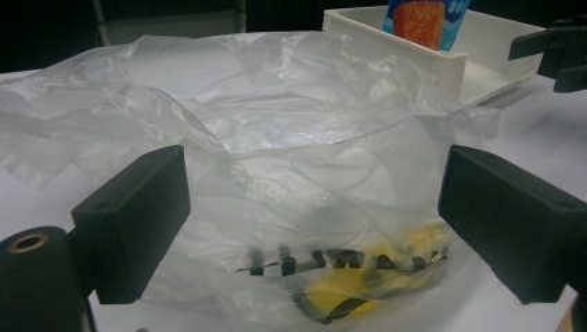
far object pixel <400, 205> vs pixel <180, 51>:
Pixel <180, 51>.
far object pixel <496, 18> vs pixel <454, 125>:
Pixel <496, 18>.
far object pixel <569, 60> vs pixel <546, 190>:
Pixel <569, 60>.
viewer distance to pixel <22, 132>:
0.142 meters.
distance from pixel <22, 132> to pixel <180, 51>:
0.131 meters.
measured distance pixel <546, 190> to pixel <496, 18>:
0.524 meters.
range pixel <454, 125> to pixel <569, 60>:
0.276 meters.
